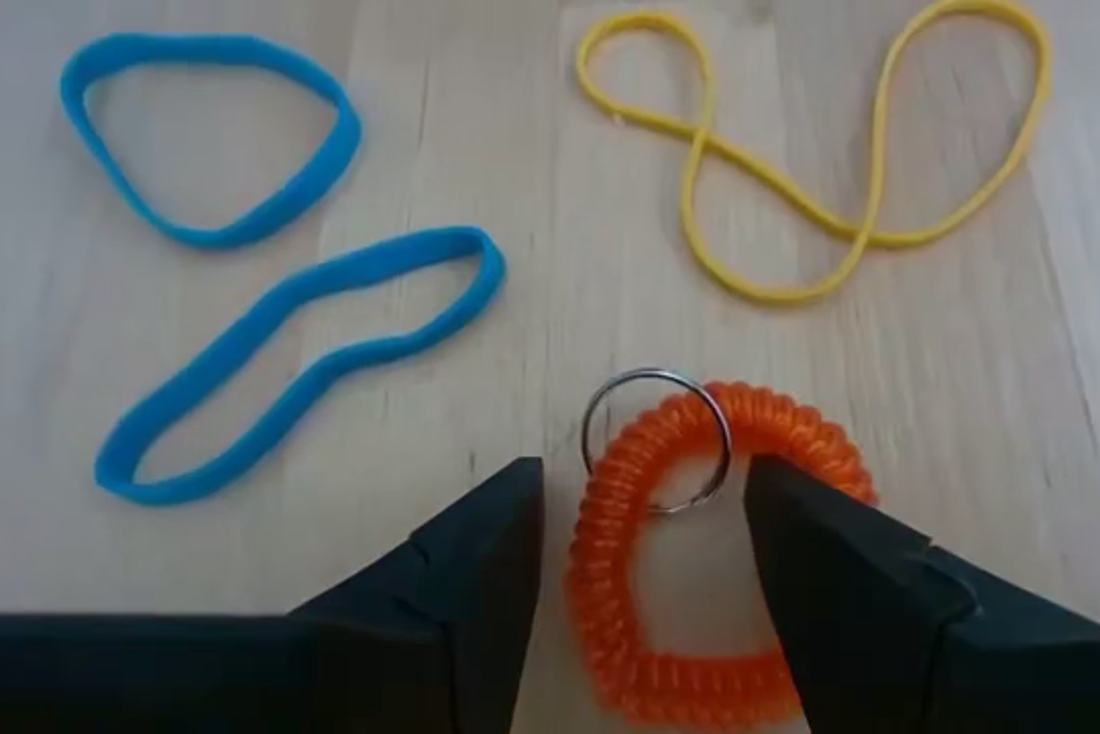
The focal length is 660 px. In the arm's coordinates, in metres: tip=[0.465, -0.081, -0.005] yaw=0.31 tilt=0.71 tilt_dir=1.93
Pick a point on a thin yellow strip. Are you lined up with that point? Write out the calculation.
Thin yellow strip: at (722, 149)
Going straight down, the gripper lands at: (645, 488)
Gap right in the picture ~ 0.017 m
Gap up in the picture ~ 0.063 m
Picture right, in the arm's axes = (cos(yaw), sin(yaw)) = (cos(0.31), sin(0.31)) = (0.952, 0.305)
Picture up, in the arm's axes = (-sin(yaw), cos(yaw)) = (-0.305, 0.952)
Move = gap right * picture right + gap up * picture up = 0.017 * (0.952, 0.305) + 0.063 * (-0.305, 0.952) = (-0.003, 0.065) m
New position = tip + move = (0.465, -0.081) + (-0.003, 0.065) = (0.462, -0.016) m
Length of the move = sqrt((-0.003)**2 + 0.065**2) = 0.065 m
Lined up (within 0.02 m)? 0.065 >= 0.02, so no
